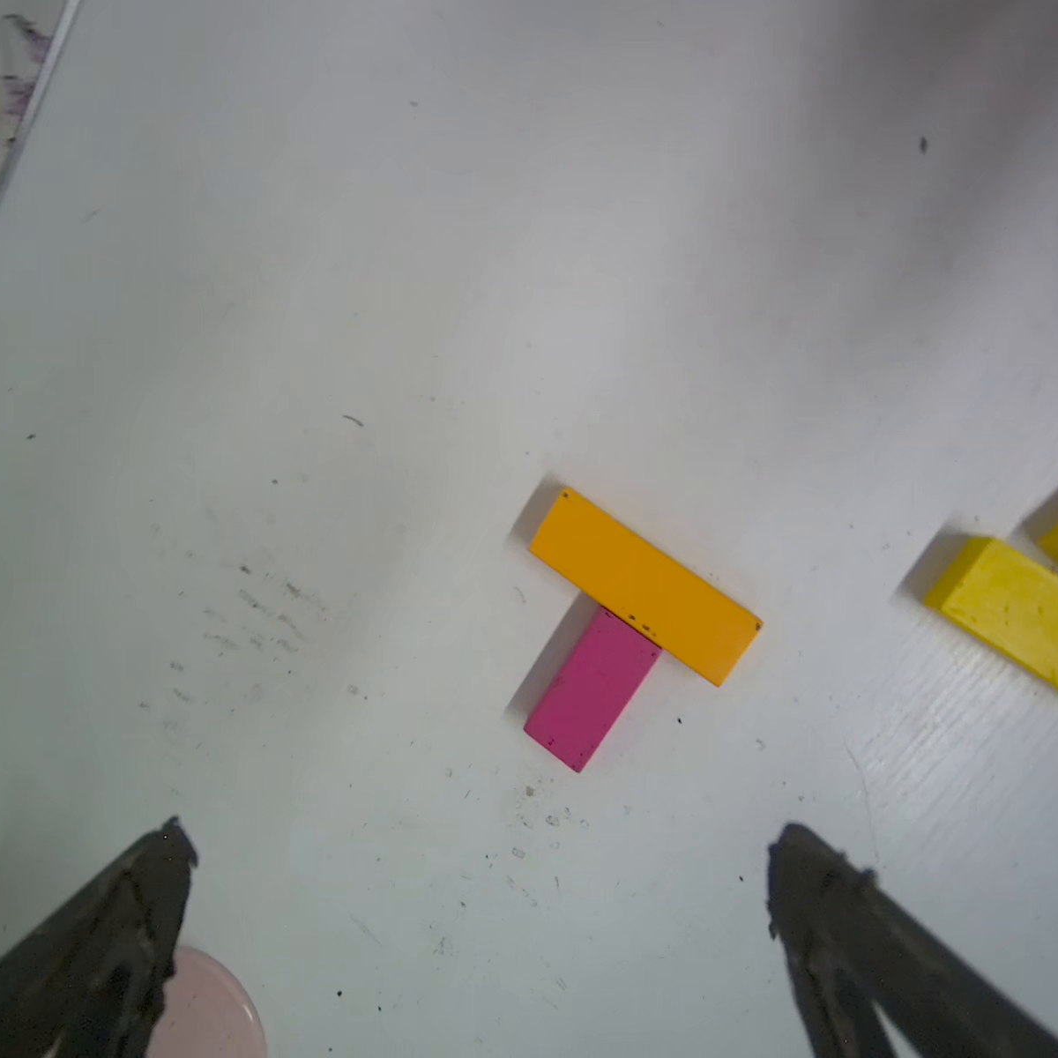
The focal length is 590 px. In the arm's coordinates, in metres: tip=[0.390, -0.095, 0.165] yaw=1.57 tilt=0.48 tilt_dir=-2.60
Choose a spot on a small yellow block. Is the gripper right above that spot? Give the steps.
Small yellow block: at (1031, 614)
Spot straight below the gripper: (578, 621)
Offset right in the image ≈ 0.156 m
Offset up in the image ≈ 0.012 m
Image right, in the arm's axes = (cos(yaw), sin(yaw)) = (cos(1.57), sin(1.57)) = (0.001, 1.000)
Image up, in the arm's axes = (-sin(yaw), cos(yaw)) = (-1.000, 0.001)
Move = offset right × image right + offset up × image up = 0.156 × (0.001, 1.000) + 0.012 × (-1.000, 0.001) = (-0.012, 0.156) m
New position = tip + move = (0.390, -0.095) + (-0.012, 0.156) = (0.378, 0.061) m
Distance to move = √((-0.012)² + 0.156²) = 0.156 m
Lined up (within 0.02 m)? 0.156 ≥ 0.02, so no
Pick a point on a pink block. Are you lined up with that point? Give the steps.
Pink block: at (614, 655)
Spot straight below the gripper: (578, 621)
Offset right in the image ≈ 0.016 m
Offset up in the image ≈ -0.009 m
Image right, in the arm's axes = (cos(yaw), sin(yaw)) = (cos(1.57), sin(1.57)) = (0.001, 1.000)
Image up, in the arm's axes = (-sin(yaw), cos(yaw)) = (-1.000, 0.001)
Move = offset right × image right + offset up × image up = 0.016 × (0.001, 1.000) + (-0.009) × (-1.000, 0.001) = (0.009, 0.016) m
New position = tip + move = (0.390, -0.095) + (0.009, 0.016) = (0.399, -0.079) m
Distance to move = √(0.009² + 0.016²) = 0.018 m
Lined up (within 0.02 m)? 0.018 < 0.02, so yes
